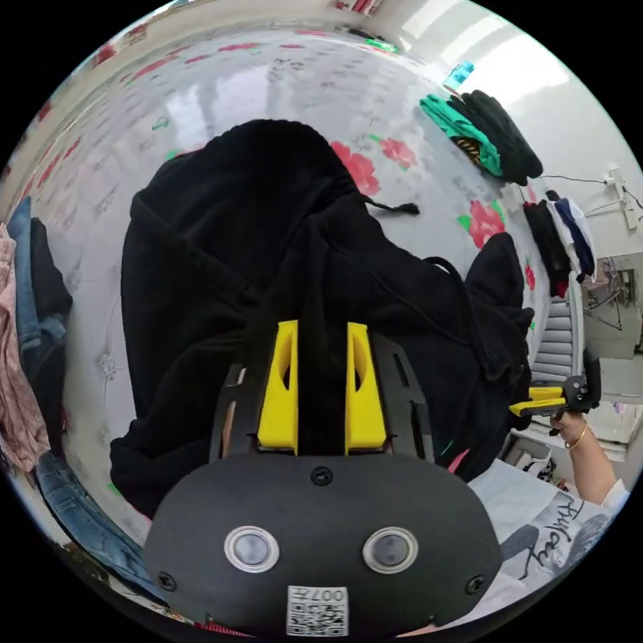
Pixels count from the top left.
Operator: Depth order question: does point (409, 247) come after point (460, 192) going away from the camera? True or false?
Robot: False
